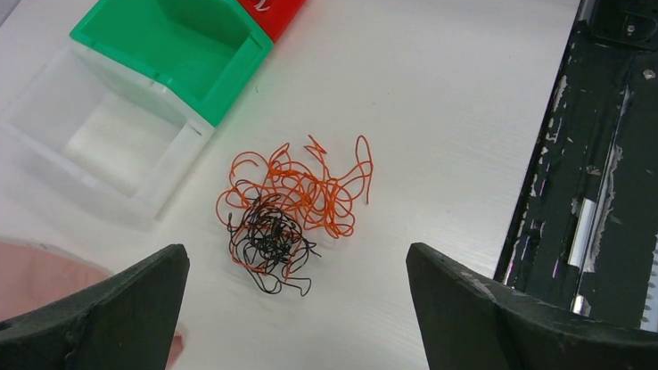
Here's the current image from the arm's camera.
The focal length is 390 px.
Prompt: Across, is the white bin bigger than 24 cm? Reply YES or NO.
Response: NO

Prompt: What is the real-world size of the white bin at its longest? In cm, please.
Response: I make the white bin about 18.6 cm.

